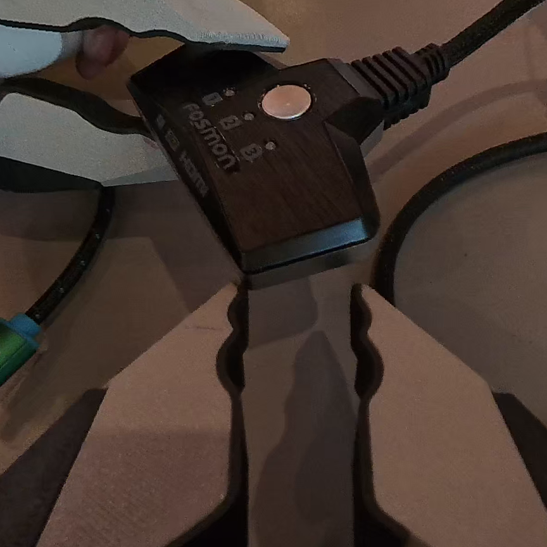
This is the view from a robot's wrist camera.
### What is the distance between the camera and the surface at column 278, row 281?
~13.8 centimeters

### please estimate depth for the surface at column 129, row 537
~6.5 centimeters

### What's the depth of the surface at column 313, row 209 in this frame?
~13.3 centimeters

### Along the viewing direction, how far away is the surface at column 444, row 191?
~21.0 centimeters

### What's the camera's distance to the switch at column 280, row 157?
~14.2 centimeters

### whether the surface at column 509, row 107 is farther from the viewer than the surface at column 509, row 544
Yep

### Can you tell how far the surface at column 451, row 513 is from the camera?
~6.7 centimeters

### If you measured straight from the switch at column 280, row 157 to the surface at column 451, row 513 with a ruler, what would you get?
~10.1 centimeters

